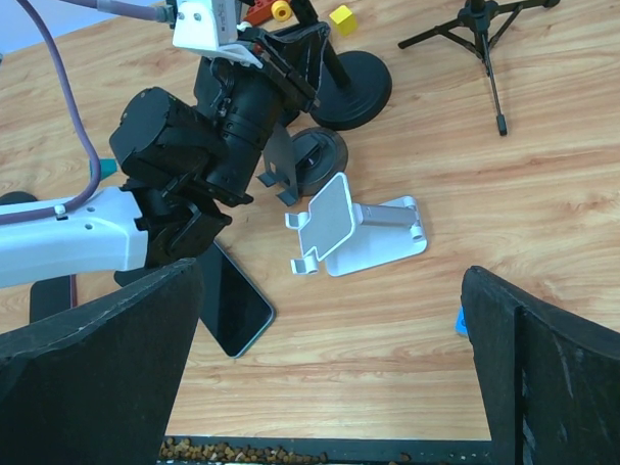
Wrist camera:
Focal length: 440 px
(1) Turning the photo 90 degrees so its left edge becomes the bottom, would the phone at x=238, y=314 be below or above the gripper?
A: below B: above
Solution: A
(2) To bring the phone within the gripper's grasp, should the gripper travel toward the camera image's right side?
A: yes B: no
Solution: B
